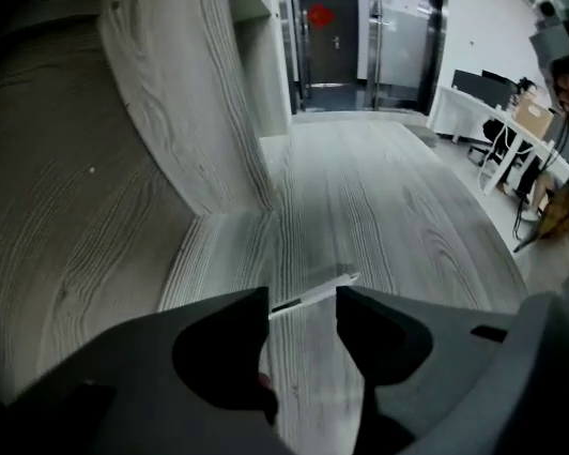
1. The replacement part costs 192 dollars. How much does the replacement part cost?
The replacement part costs 192 dollars.
2. More than 0.051 metres between the camera and pixel (288, 342)? (yes/no)
yes
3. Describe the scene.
Two dark gripper fingers reach toward a thin white, pen-like object with a dark section on a grey wood-grain surface. Wood-grain panels stand on the left. In the background are a dark door with a red decoration and a white desk with monitors and a cardboard box.
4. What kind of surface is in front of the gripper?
A grey wood-grain surface
5. How far into the scene is the pen seen at (323, 291), counting from the camera? [m] No need to be exact. Use a full sentence.
The camera is separated from the pen seen at (323, 291) by 0.13 metres.
6. What distance separates pixel (225, 97) from the camera? [m] No need to be exact. Use a full sentence.
The picture puts pixel (225, 97) at a depth of 0.12 metres.
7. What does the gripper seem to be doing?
Picking up or placing a thin white object
8. How far would I have to move to get from the pen seen at (323, 291) to pixel (288, 172) in a straight line? [m] No need to be exact. Use a full sentence.
Taking depth into account, the pen seen at (323, 291) and pixel (288, 172) are 0.19 metres apart.
